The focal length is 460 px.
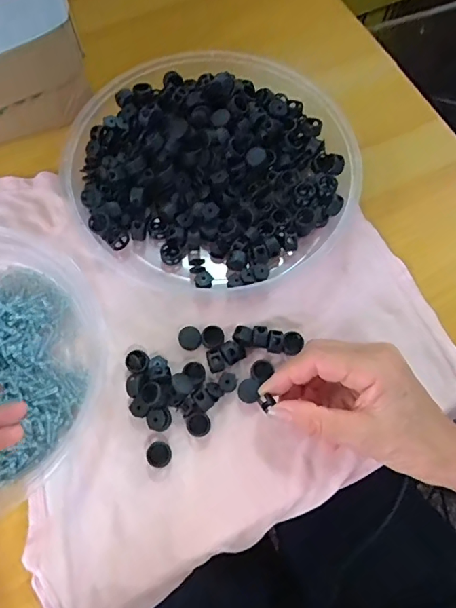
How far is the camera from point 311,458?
0.328 metres

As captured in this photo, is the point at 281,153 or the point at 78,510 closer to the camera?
the point at 78,510

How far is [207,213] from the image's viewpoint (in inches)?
14.60

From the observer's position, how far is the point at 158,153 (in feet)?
1.244

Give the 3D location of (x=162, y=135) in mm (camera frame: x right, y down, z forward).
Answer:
(-53, -137, 377)

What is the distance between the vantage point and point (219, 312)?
0.361 m

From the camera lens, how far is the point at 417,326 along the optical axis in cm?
36.4

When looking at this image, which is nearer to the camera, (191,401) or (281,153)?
(191,401)

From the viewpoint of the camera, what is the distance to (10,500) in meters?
0.310

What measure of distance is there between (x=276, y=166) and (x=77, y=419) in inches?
10.03

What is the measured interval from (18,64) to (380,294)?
329 mm

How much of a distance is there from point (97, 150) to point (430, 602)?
0.455 m

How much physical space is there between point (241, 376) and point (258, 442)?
0.159ft

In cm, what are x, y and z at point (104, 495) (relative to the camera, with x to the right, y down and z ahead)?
(-8.3, 12.9, 31.1)

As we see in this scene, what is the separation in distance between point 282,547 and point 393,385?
201 mm

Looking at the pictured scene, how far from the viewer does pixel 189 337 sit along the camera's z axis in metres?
0.347

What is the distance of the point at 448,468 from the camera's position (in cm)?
28.7

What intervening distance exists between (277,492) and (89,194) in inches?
10.57

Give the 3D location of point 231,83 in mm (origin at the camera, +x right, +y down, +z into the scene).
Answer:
(3, -188, 395)

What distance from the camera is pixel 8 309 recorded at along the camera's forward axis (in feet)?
1.102

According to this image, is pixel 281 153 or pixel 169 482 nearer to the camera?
pixel 169 482
